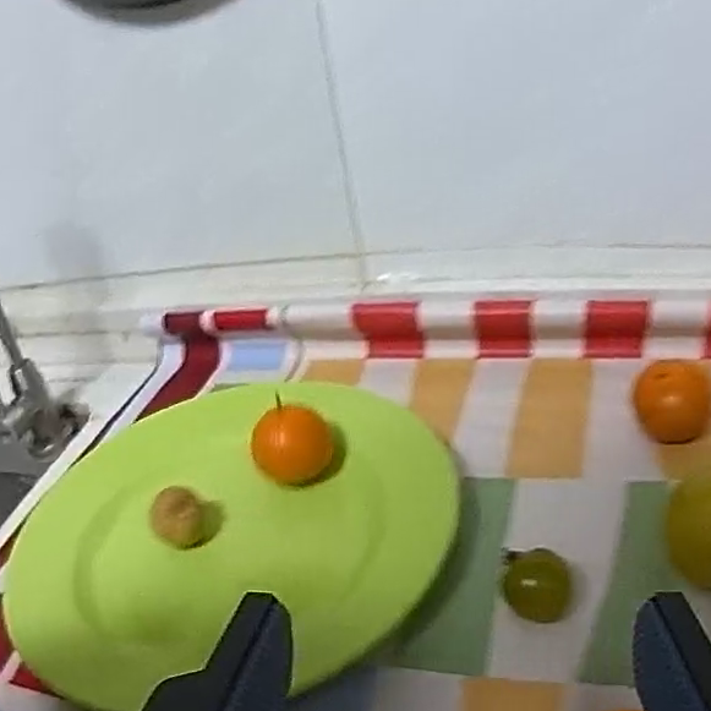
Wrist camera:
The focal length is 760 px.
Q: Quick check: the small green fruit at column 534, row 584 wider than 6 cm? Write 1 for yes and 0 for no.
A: 0
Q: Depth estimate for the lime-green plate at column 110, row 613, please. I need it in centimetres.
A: Roughly 30.2 cm from the viewpoint.
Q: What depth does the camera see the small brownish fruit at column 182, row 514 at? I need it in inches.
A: Around 12.9 in.
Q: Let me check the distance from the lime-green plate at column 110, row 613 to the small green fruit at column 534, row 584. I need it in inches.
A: Best guess: 7.4 in.
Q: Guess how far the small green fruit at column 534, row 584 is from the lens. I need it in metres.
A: Looks like 0.277 m.
